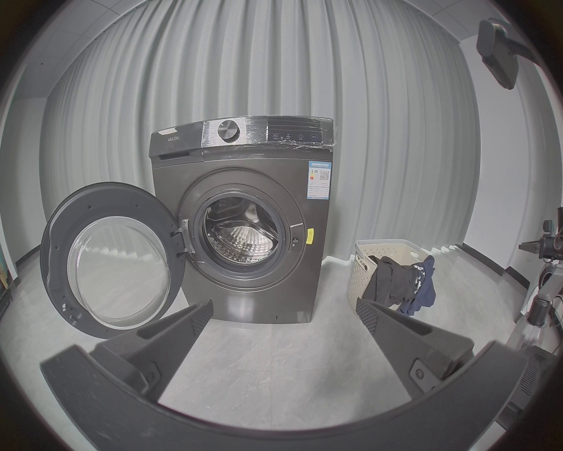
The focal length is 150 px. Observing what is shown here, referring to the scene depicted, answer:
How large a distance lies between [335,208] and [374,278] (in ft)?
2.104

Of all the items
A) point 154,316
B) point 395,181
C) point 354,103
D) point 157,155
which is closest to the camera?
point 154,316

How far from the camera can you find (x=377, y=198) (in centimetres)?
98.3

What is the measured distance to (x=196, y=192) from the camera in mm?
439

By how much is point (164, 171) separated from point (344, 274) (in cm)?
117.0

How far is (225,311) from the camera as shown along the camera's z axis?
24.27 inches

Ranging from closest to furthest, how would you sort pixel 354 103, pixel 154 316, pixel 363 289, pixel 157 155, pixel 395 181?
pixel 154 316 < pixel 157 155 < pixel 363 289 < pixel 354 103 < pixel 395 181

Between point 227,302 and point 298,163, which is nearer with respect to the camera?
point 298,163

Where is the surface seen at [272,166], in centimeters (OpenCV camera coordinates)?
(-2.3, -16.4, 40.8)

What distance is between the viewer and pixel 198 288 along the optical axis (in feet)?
1.871

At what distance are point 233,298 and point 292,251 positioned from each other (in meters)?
0.330

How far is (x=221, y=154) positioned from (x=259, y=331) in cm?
73.3

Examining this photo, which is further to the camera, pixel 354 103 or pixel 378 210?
pixel 378 210

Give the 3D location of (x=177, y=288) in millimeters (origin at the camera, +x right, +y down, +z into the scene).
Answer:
(-365, 222, 453)

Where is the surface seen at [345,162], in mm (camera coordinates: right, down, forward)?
(441, -430, 952)

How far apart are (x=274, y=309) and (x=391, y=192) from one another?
1138mm

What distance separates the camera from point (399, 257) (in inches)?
30.19

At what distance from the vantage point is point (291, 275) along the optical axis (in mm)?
540

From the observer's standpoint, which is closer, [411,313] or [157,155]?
[157,155]

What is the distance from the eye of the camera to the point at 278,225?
0.477m

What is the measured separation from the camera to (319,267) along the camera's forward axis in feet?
1.741

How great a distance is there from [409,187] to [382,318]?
1403mm

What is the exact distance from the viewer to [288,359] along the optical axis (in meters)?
0.493
